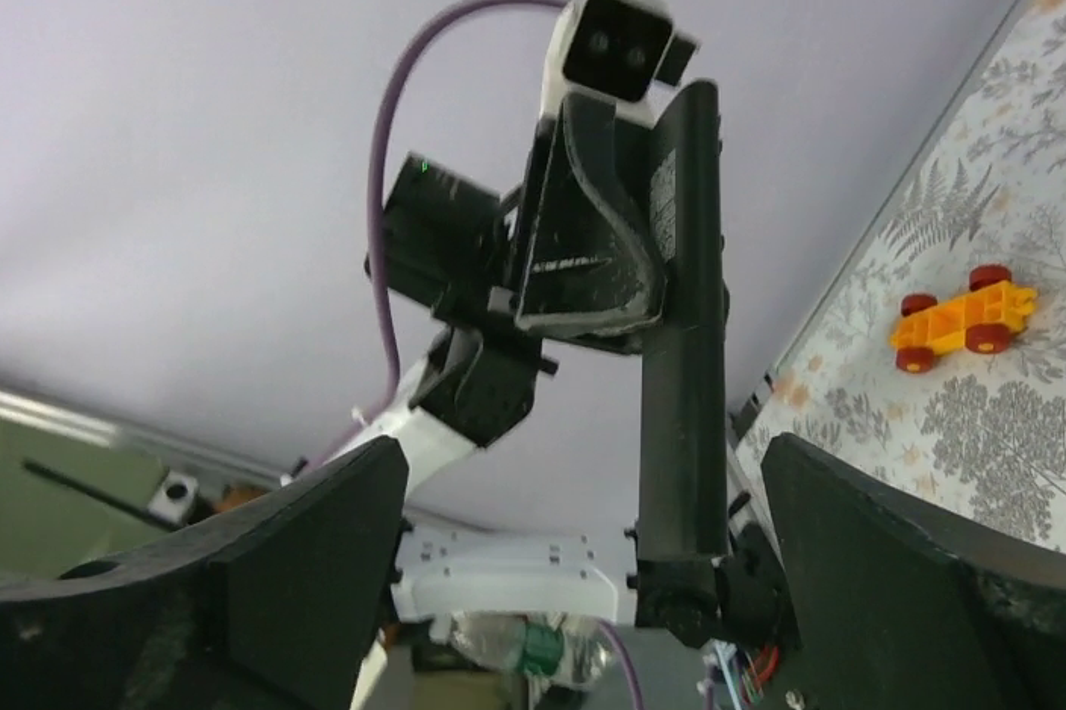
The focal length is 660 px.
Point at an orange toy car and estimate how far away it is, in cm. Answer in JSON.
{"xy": [975, 323], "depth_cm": 46.6}
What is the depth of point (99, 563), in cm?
7.6
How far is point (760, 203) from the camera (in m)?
0.728
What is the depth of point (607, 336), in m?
0.267
